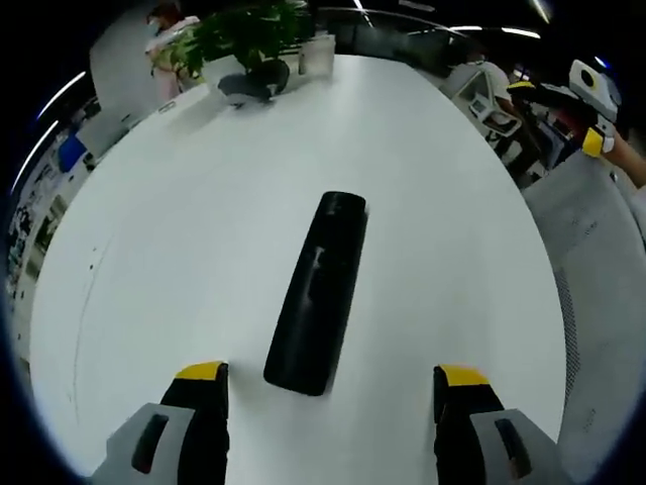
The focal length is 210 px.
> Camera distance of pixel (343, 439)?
Depth: 11.1cm.
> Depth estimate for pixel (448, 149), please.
Approximately 27.5cm.
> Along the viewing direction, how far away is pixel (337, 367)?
13.7cm, roughly.
